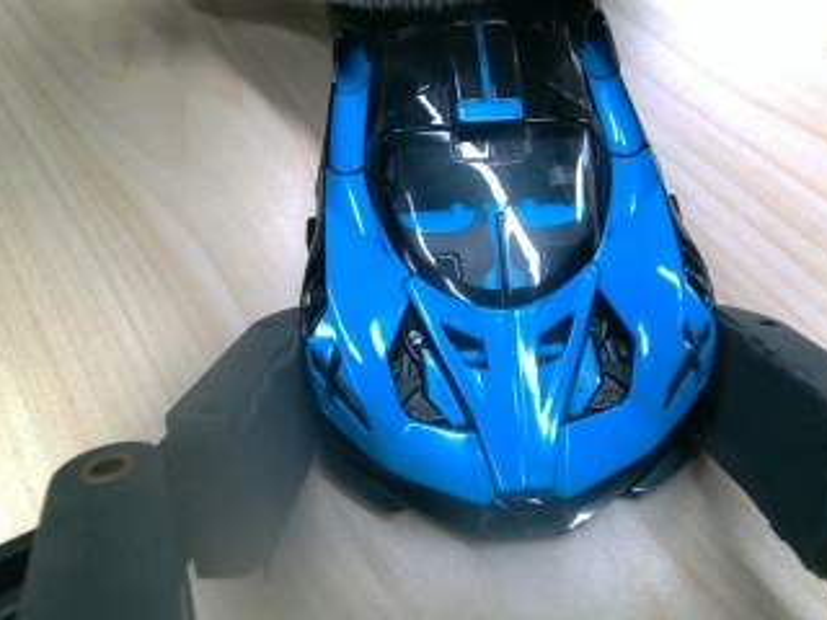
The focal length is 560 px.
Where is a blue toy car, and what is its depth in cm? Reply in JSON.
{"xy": [507, 316], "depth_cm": 7.7}
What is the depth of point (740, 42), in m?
0.161
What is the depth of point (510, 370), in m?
0.075
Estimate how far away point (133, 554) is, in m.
0.047
